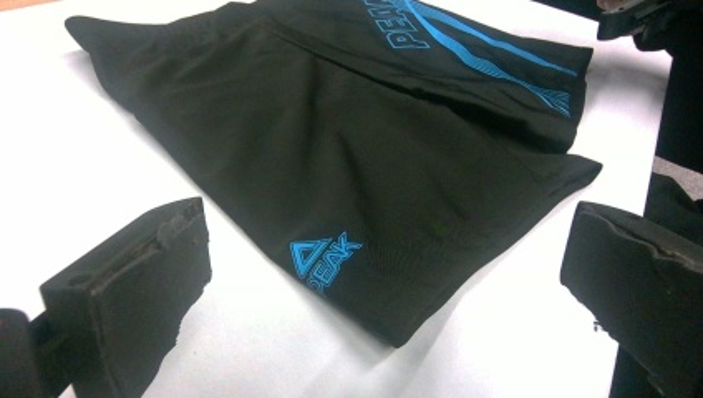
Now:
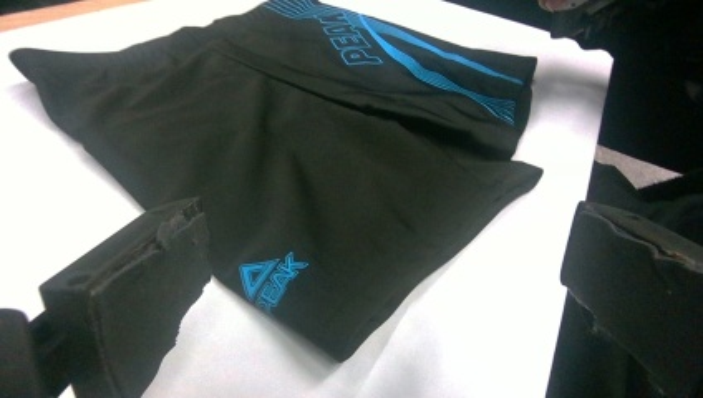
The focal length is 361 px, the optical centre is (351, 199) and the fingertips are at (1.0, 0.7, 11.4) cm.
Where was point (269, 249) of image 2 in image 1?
[321, 228]
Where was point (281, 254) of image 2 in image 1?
[333, 233]
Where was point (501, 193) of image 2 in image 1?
[557, 186]
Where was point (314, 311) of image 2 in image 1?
[369, 293]
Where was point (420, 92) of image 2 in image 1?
[471, 78]
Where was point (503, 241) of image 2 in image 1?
[559, 236]
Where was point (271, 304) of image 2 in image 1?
[324, 284]
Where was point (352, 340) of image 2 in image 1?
[409, 327]
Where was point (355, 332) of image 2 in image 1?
[413, 318]
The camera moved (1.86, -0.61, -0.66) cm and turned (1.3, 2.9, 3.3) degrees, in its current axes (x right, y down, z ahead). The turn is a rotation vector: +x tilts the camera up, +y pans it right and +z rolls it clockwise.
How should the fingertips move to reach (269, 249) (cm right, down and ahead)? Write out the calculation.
In image 1: (321, 228)
Lens distortion: small
Without the rotation = (321, 228) rotated by (-1.3, -2.9, -3.3) degrees = (304, 239)
Shift in x = 304 - 269 = 35 px
Pixels from centre = 304 - 351 = -47 px
Depth = (focal length × move right - pixels from centre × move ahead) / shift = (361 × 1.86 - (-47) × (-0.66)) / 35 = (671.46 - 31.02) / 35 = 640.44 / 35 = 18.3 cm
Right of the camera = (x - centre x) × depth / focal length = (269 - 351) × 18.3 / 361 = -4.2 cm
Down from the camera = (y - centre y) × depth / focal length = (249 - 199) × 18.3 / 361 = 2.5 cm
From the fingertips = (right, down, depth) - fingertips = (-4.2, 2.5, 18.3) - (1.0, 0.7, 11.4) = (-5.2, 1.8, 6.9) cm
Between the fingers? no
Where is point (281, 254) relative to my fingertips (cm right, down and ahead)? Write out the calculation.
In image 1: (333, 233)
Lens distortion: small
Without the rotation = (333, 233) rotated by (-1.3, -2.9, -3.3) degrees = (317, 243)
Shift in x = 317 - 281 = 36 px
Pixels from centre = 317 - 351 = -34 px
Depth = (focal length × move right - pixels from centre × move ahead) / shift = (361 × 1.86 - (-34) × (-0.66)) / 36 = (671.46 - 22.44) / 36 = 649.02 / 36 = 18.0 cm
Right of the camera = (x - centre x) × depth / focal length = (281 - 351) × 18.0 / 361 = -3.5 cm
Down from the camera = (y - centre y) × depth / focal length = (254 - 199) × 18.0 / 361 = 2.7 cm
From the fingertips = (right, down, depth) - fingertips = (-3.5, 2.7, 18.0) - (1.0, 0.7, 11.4) = (-4.5, 2.0, 6.6) cm
Between the fingers? no
